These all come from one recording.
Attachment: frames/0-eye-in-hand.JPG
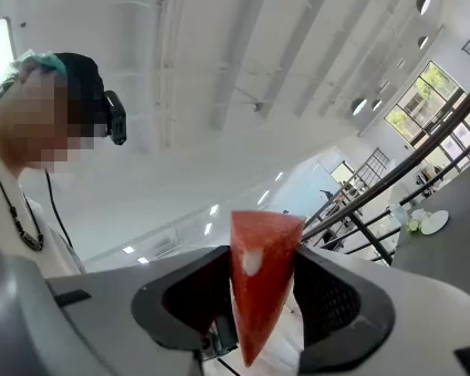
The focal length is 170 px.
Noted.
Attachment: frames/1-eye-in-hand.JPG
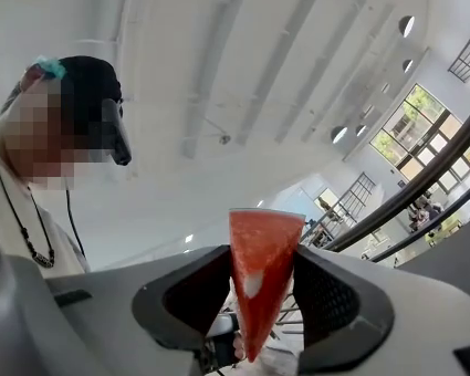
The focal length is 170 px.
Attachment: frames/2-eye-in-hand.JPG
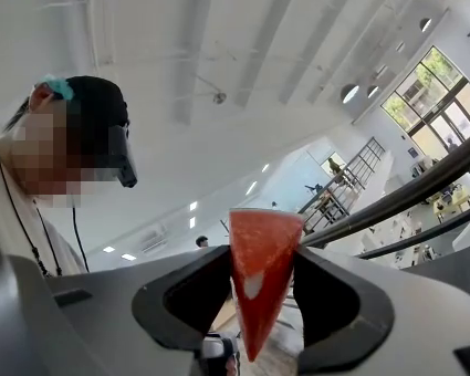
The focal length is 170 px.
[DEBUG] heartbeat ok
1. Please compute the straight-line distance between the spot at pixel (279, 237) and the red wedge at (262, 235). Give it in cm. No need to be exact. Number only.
1
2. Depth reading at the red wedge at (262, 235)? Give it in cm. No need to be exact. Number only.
9
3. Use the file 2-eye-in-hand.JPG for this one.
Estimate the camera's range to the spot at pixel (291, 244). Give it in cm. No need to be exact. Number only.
9
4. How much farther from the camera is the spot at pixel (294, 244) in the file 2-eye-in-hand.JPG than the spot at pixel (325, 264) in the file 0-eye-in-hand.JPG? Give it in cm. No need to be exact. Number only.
2
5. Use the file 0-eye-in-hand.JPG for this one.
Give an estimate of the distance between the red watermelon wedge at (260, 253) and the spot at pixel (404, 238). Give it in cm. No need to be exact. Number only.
96
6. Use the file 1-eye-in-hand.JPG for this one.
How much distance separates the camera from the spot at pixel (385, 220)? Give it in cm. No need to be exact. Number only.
61
